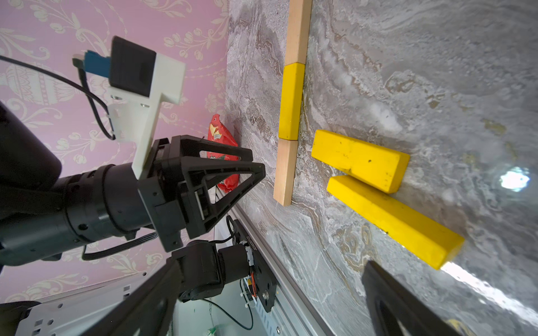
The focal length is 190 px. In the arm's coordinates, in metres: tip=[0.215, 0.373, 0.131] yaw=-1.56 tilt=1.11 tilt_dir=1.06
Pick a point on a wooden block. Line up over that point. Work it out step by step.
Wooden block: pixel (286, 155)
Spot straight below the gripper: (398, 231)
Gap right in the image ≈ -0.133 m
Gap up in the image ≈ 0.061 m
Image right, in the arm's axes = (cos(yaw), sin(yaw)) = (cos(-1.56), sin(-1.56)) = (0.011, -1.000)
Image up, in the arm's axes = (-sin(yaw), cos(yaw)) = (1.000, 0.011)
Move = gap right × image right + gap up × image up = -0.133 × (0.011, -1.000) + 0.061 × (1.000, 0.011) = (0.060, 0.134) m
New position = tip + move = (0.215, 0.373) + (0.060, 0.134) = (0.275, 0.507) m
Length of the move = √(0.060² + 0.134²) = 0.147 m
Lined up before moving (within 0.02 m)? 0.147 ≥ 0.02, so no
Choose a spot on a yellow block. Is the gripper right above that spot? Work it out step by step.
Yellow block: pixel (423, 236)
Spot straight below the gripper: (398, 231)
Gap right in the image ≈ 0.028 m
Gap up in the image ≈ 0.011 m (as if seen from straight overhead; perspective puts the point's pixel below the landing spot)
Image right, in the arm's axes = (cos(yaw), sin(yaw)) = (cos(-1.56), sin(-1.56)) = (0.011, -1.000)
Image up, in the arm's axes = (-sin(yaw), cos(yaw)) = (1.000, 0.011)
Move = gap right × image right + gap up × image up = 0.028 × (0.011, -1.000) + 0.011 × (1.000, 0.011) = (0.011, -0.028) m
New position = tip + move = (0.215, 0.373) + (0.011, -0.028) = (0.226, 0.345) m
Length of the move = √(0.011² + (-0.028)²) = 0.030 m
Lined up (within 0.02 m)? 0.030 ≥ 0.02, so no
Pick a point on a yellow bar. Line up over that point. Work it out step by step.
Yellow bar: pixel (294, 70)
Spot straight below the gripper: (398, 231)
Gap right in the image ≈ -0.111 m
Gap up in the image ≈ 0.161 m
Image right, in the arm's axes = (cos(yaw), sin(yaw)) = (cos(-1.56), sin(-1.56)) = (0.011, -1.000)
Image up, in the arm's axes = (-sin(yaw), cos(yaw)) = (1.000, 0.011)
Move = gap right × image right + gap up × image up = -0.111 × (0.011, -1.000) + 0.161 × (1.000, 0.011) = (0.160, 0.113) m
New position = tip + move = (0.215, 0.373) + (0.160, 0.113) = (0.375, 0.486) m
Length of the move = √(0.160² + 0.113²) = 0.196 m
Lined up before moving (within 0.02 m)? 0.196 ≥ 0.02, so no
